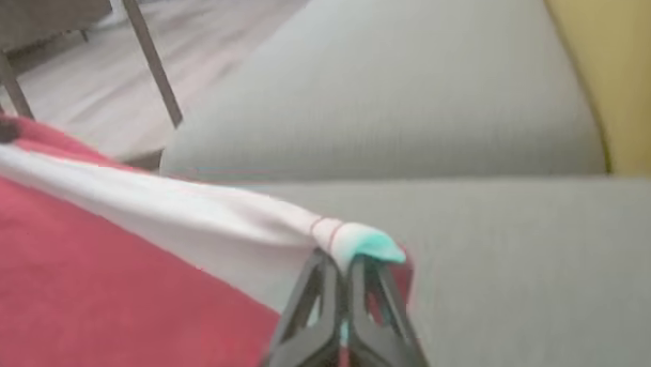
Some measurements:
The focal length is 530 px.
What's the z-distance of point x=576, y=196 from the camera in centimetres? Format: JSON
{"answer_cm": 38.4}

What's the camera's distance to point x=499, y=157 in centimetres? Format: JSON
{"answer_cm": 57.5}

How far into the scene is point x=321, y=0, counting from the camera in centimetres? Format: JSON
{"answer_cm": 126.5}

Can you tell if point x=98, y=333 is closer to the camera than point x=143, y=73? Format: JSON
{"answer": true}

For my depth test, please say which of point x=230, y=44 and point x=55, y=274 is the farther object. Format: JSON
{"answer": "point x=230, y=44"}

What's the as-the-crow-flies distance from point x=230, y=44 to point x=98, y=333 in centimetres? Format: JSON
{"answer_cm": 250.7}

